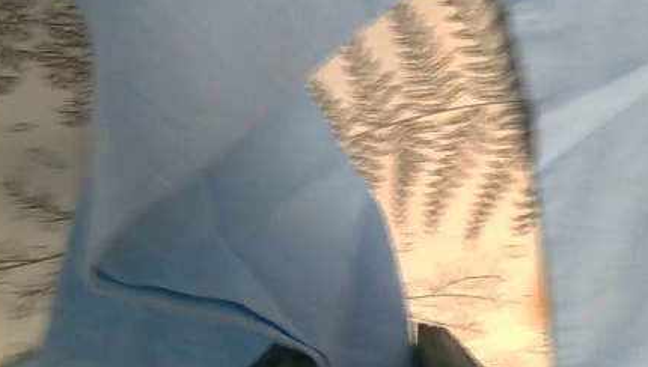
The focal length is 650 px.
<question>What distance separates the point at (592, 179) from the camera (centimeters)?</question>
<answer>23.2 cm.</answer>
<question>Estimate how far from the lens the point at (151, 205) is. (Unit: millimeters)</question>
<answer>162 mm.</answer>
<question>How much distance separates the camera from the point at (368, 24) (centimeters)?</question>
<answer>Around 19.5 cm.</answer>
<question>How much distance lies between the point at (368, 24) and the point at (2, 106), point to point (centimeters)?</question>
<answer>They're about 9.9 cm apart.</answer>
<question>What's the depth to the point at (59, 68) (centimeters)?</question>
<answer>Estimated at 16.9 cm.</answer>
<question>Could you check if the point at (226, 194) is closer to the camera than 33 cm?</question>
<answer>Yes</answer>
